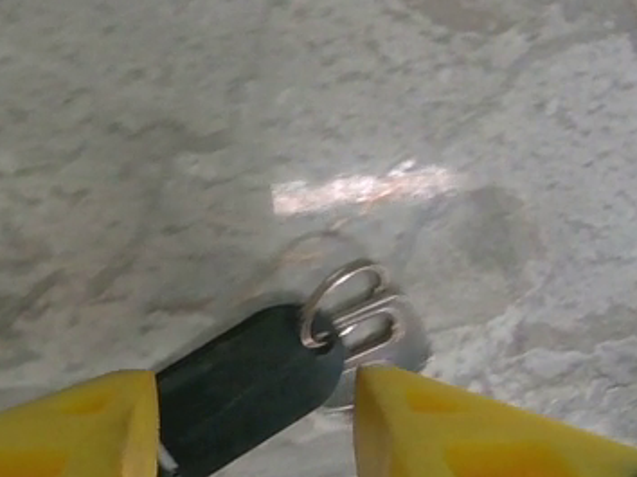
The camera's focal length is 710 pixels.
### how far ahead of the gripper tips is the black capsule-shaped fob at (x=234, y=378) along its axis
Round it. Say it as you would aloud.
two centimetres

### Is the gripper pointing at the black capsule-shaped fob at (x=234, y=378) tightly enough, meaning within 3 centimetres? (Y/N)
Y

